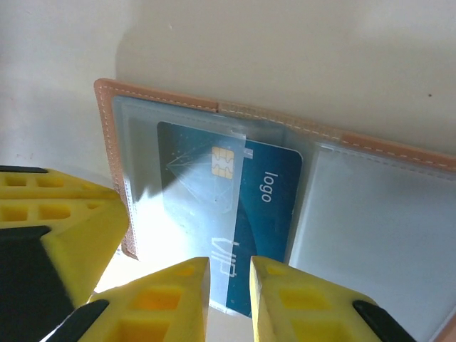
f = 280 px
the card holder at 372,229 lateral position vs fingertips: 0.04 metres right.
jaw tip to the thin credit card at 231,224 distance: 0.02 metres.
the card holder at 372,229 camera distance: 0.08 metres.
